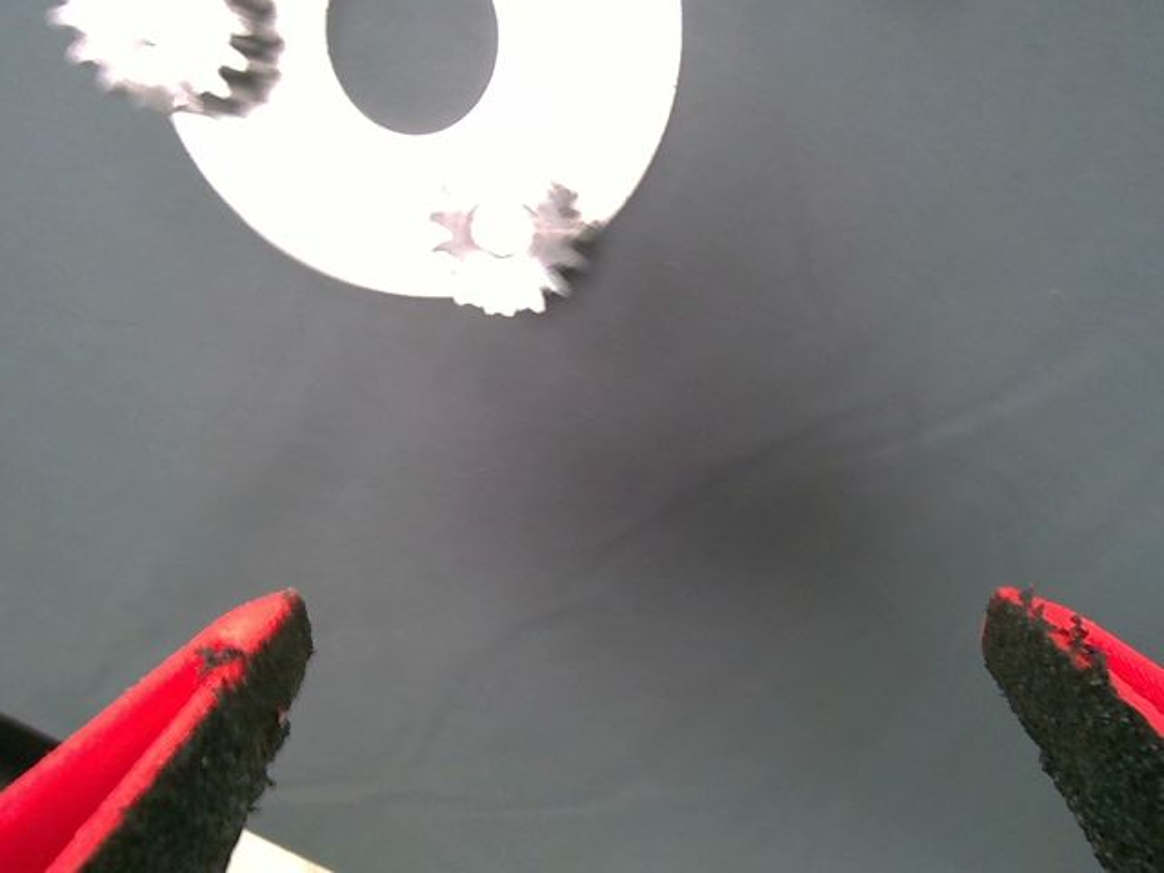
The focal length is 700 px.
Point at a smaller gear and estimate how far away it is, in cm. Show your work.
Location: (511, 246)
Edges: (508, 203), (533, 309)
Size in the image = sqrt((533 - 508)^2 + (309 - 203)^2) = 109 px
True size ≈ 2.9 cm
Depth = focal length * true size / size in the image = 700 * 2.9 / 109 = 18.6 cm
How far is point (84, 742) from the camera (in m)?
0.066
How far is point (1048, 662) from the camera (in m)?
0.083
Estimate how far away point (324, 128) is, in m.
0.189
